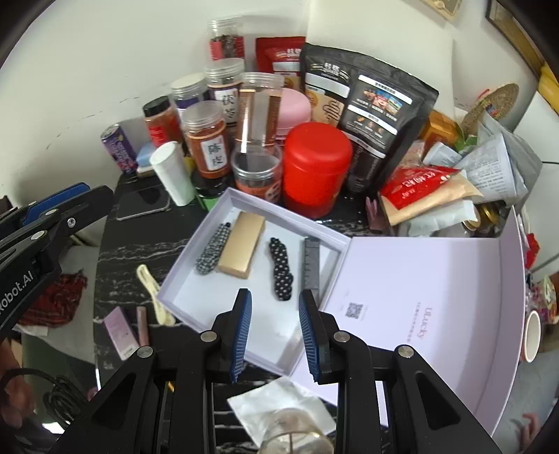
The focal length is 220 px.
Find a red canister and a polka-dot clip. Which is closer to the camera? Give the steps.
Red canister: at (316, 168), depth ≈ 27.5 cm
Polka-dot clip: at (281, 267), depth ≈ 32.4 cm
Depths: 27.5 < 32.4
Closer: red canister
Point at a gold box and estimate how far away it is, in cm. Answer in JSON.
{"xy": [241, 250], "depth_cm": 32.2}
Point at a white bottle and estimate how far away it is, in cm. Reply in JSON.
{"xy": [173, 173], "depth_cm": 32.9}
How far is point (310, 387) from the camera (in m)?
0.20
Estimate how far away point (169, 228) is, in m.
0.39
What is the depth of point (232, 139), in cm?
29.7
